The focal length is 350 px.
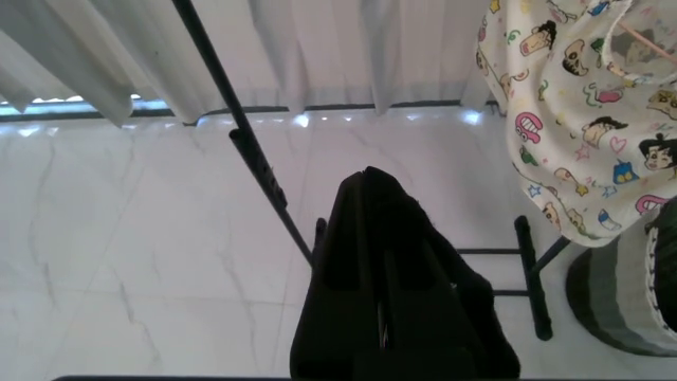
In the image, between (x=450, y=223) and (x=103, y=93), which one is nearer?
(x=450, y=223)

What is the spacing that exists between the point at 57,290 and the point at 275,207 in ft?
3.65

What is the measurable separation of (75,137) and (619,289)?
2232 millimetres

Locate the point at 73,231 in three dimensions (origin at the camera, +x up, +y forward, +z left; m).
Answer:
(-0.160, 1.443, 1.120)

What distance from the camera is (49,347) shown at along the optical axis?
1202 millimetres

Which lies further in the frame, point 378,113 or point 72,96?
point 72,96

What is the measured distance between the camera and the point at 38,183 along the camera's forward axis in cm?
159.9

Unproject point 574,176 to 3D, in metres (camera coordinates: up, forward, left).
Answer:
(0.027, 0.527, -0.367)

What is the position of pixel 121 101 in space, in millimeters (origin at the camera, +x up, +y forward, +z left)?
(447, 1643, 1044)

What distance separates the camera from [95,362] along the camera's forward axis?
1.16 meters

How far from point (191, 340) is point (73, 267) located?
62.7 cm

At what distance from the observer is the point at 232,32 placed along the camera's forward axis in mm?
1348

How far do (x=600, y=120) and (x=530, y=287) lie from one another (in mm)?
795

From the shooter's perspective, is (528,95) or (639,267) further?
(639,267)

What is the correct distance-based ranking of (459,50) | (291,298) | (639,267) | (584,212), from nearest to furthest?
(584,212)
(639,267)
(291,298)
(459,50)

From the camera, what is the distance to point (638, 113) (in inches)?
16.59

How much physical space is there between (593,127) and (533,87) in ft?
0.39

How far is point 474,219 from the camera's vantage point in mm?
1261

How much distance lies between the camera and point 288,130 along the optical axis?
161.0 cm

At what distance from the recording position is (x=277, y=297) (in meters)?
1.21

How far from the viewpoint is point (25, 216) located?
1.51m

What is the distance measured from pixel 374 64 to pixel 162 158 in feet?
3.44

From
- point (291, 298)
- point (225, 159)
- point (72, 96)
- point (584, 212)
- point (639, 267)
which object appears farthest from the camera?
point (72, 96)
